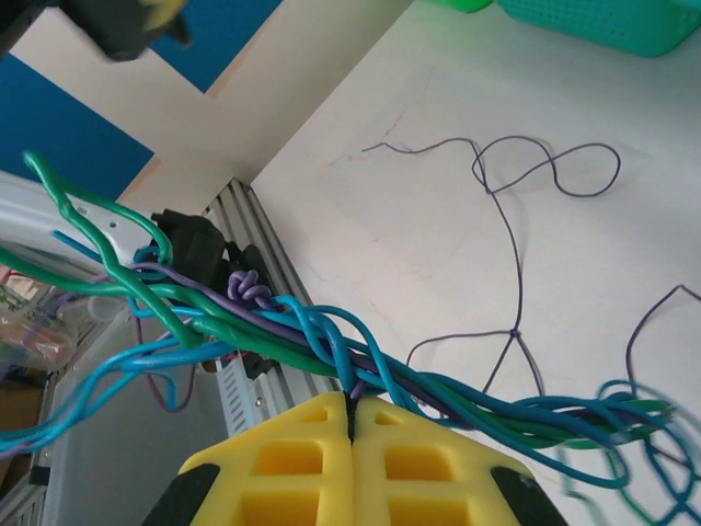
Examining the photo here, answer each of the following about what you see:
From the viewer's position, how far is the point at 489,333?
0.320m

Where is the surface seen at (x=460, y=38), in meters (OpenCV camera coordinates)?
(0.137, -0.273, 0.521)

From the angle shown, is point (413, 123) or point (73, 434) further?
point (73, 434)

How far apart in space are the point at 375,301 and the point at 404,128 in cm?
22.2

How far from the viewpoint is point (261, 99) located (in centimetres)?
69.6

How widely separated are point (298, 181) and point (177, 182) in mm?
245

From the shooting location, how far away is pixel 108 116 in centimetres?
62.8

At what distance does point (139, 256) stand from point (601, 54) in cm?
45.3

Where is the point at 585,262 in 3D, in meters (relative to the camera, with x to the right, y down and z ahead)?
(0.166, 0.000, 0.299)

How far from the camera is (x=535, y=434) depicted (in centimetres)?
11.5

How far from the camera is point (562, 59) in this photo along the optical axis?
399mm

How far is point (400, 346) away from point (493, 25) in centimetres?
38.6

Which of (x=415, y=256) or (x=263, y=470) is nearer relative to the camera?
(x=263, y=470)

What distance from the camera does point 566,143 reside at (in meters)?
0.354

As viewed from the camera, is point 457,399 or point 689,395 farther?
point 689,395

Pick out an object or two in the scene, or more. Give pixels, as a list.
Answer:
- thin purple-grey strand (515, 252)

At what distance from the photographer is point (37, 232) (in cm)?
38.5

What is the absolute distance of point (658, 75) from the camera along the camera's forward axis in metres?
0.330
